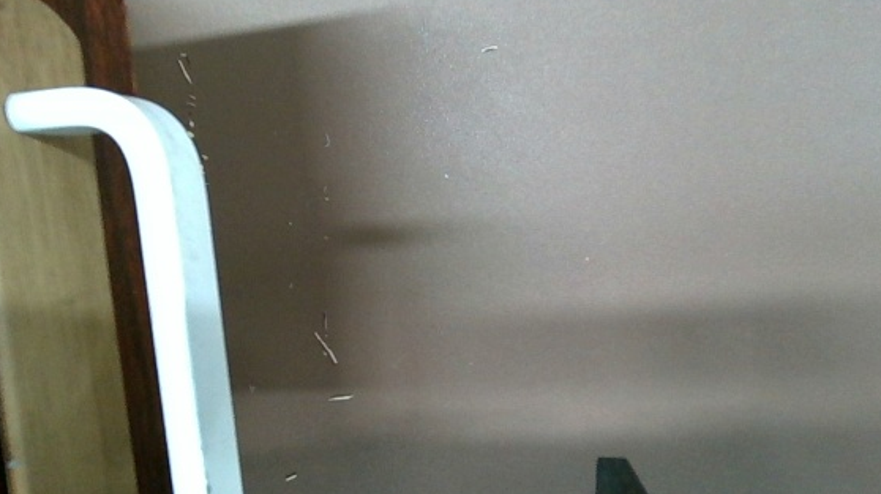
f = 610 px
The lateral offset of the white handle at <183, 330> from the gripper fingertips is 3.8cm to the left.
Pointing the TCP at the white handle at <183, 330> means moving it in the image up.
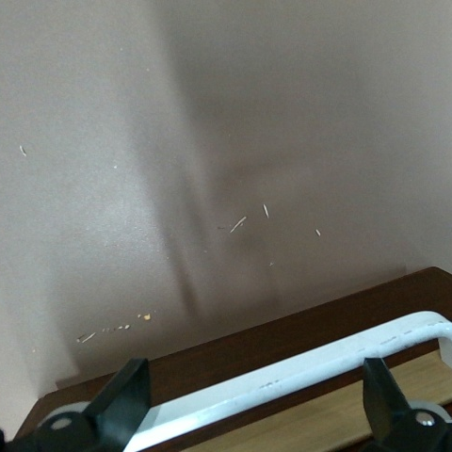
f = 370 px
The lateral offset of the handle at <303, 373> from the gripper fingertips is 2.1cm to the right.
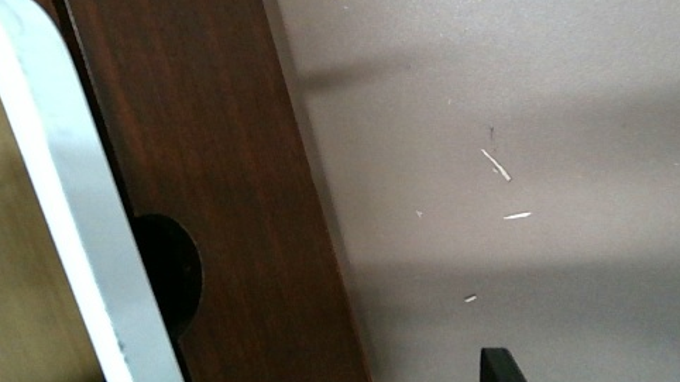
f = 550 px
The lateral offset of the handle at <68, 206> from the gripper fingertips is 4.6cm to the left.
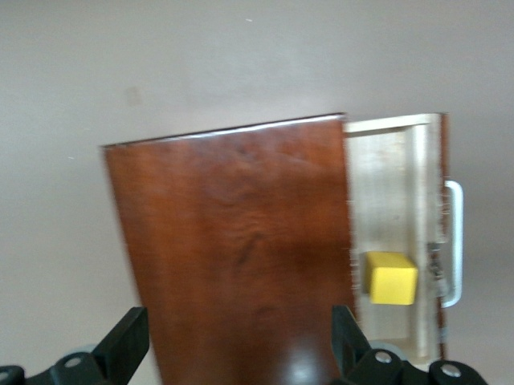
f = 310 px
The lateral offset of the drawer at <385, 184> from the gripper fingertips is 17.2cm to the right.
